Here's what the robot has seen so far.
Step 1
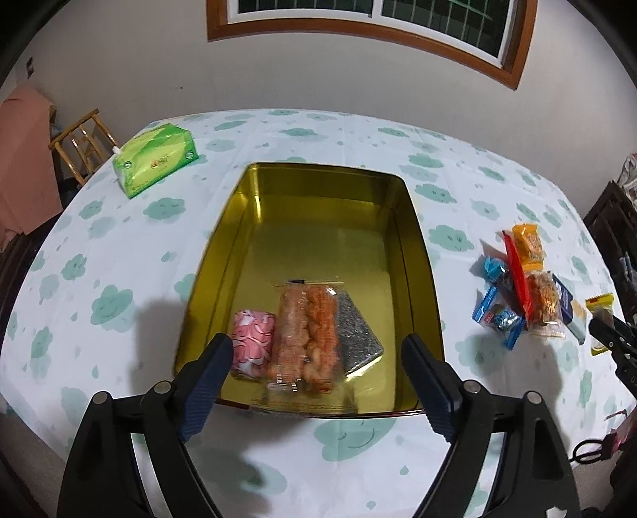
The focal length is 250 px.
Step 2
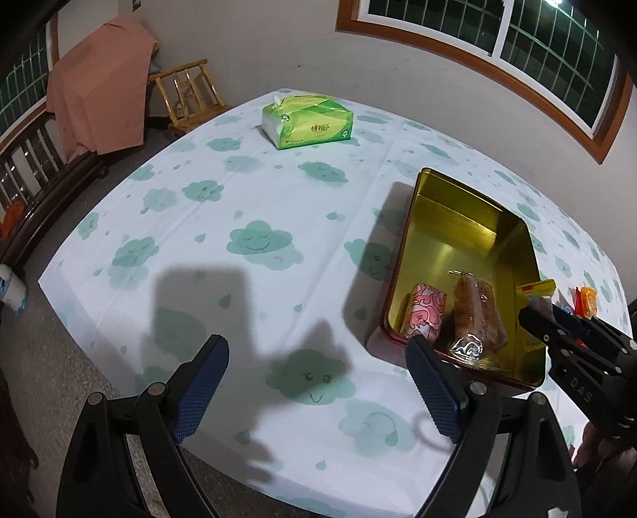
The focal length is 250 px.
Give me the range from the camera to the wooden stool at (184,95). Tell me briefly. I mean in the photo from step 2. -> About 43.6 in.
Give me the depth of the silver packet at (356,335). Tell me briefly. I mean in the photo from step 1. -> Around 6.7 in.
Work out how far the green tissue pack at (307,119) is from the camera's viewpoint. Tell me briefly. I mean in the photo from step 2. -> 13.1 in, roughly.
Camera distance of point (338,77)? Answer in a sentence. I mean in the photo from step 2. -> I'd estimate 38.2 in.
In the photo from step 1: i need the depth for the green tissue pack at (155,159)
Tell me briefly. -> 11.2 in.
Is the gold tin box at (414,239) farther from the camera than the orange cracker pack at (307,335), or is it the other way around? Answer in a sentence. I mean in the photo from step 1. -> The gold tin box lies farther out.
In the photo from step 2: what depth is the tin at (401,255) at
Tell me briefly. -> 7.4 in from the camera.
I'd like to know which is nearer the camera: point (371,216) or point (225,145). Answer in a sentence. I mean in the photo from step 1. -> Point (371,216) sits closer.
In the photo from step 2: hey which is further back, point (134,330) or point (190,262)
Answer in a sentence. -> I think point (190,262).
